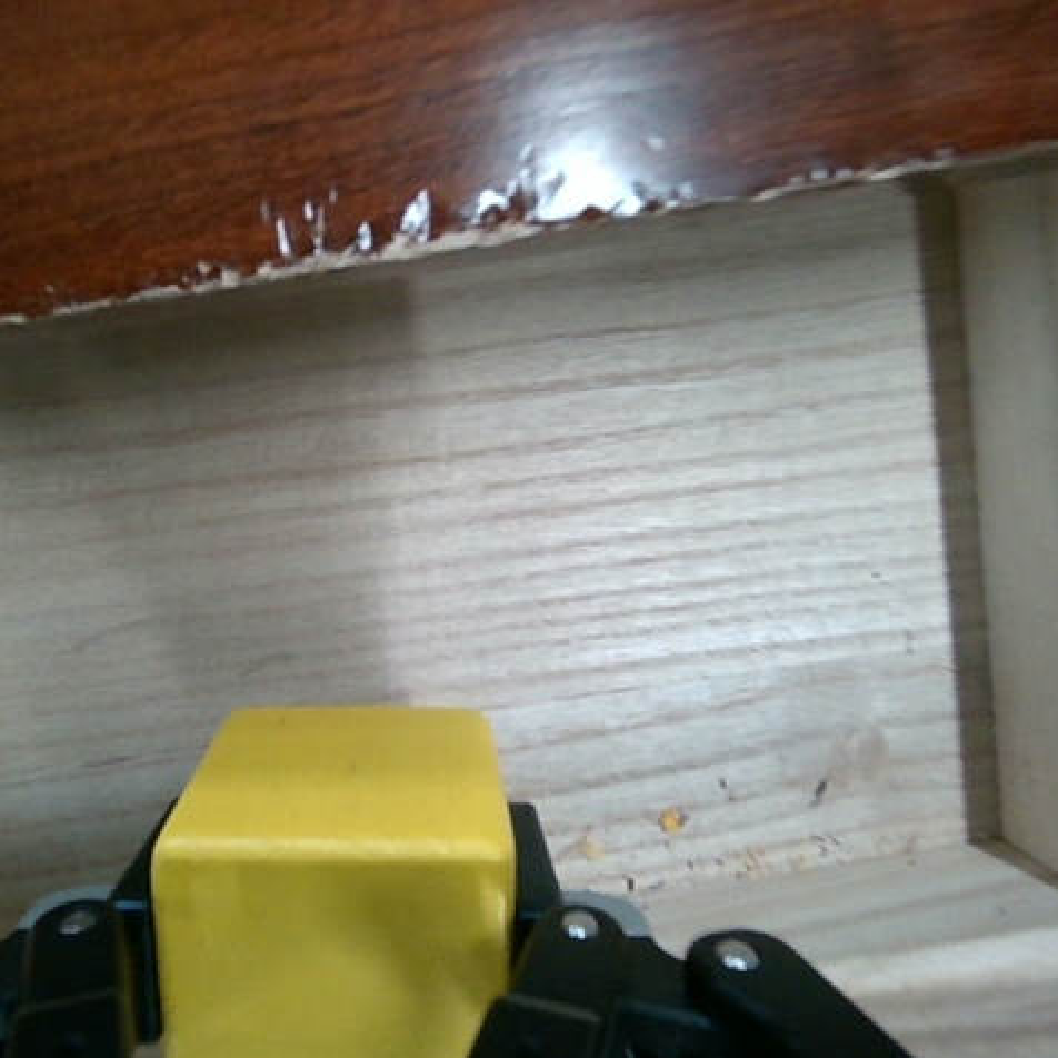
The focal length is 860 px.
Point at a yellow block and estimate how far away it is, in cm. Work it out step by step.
Pixel: (332, 861)
Edges: (154, 887), (514, 887)
Size in the image = 514 − 154 = 360 px
True size ≈ 4.9 cm
Distance = focal length × true size / size in the image = 860 × 4.9 / 360 = 11.7 cm
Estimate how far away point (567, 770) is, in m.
0.219
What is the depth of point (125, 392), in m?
0.207
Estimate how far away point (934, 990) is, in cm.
18.3
